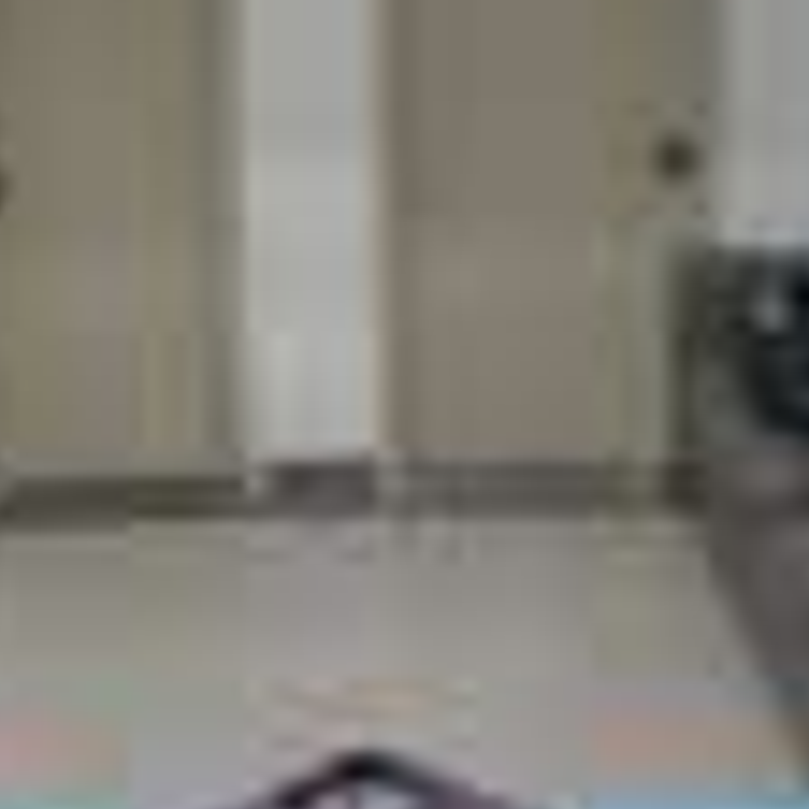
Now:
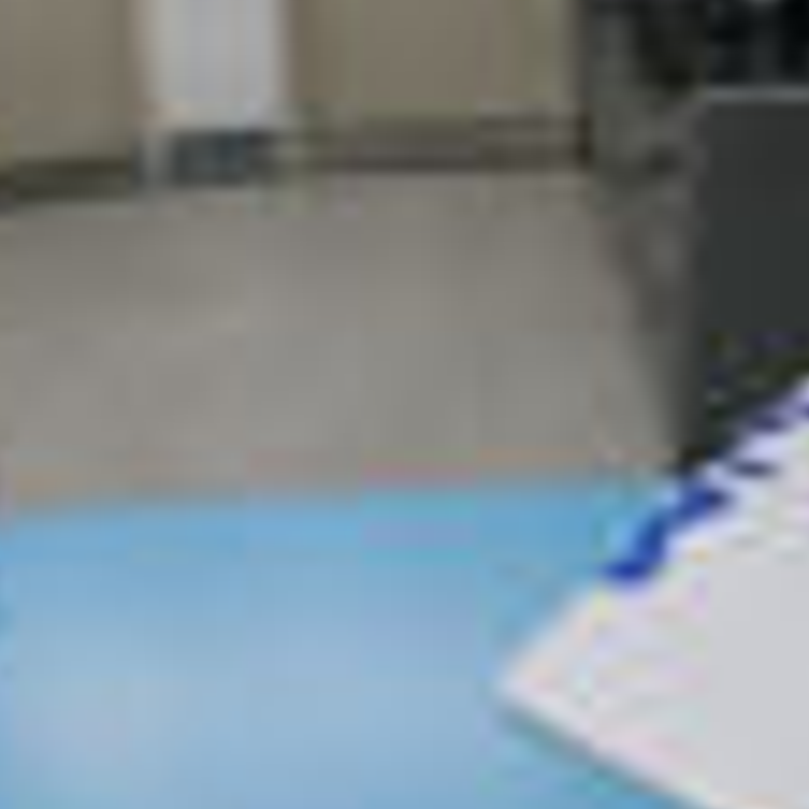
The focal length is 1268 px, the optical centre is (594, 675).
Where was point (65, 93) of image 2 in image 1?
[161, 411]
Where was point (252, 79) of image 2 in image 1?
[353, 408]
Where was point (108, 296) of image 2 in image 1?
[217, 619]
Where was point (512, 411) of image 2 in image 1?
[649, 751]
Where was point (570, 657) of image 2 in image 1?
out of view
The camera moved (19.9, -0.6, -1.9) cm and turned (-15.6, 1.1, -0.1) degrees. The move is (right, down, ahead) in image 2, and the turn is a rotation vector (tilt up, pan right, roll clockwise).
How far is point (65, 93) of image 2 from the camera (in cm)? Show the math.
Same point in image 1: (161, 411)
Lens distortion: too large to triangulate
Estimated depth ≈ 310.8 cm
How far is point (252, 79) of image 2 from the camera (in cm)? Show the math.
Same point in image 1: (353, 408)
Lens distortion: too large to triangulate
Estimated depth ≈ 305.7 cm
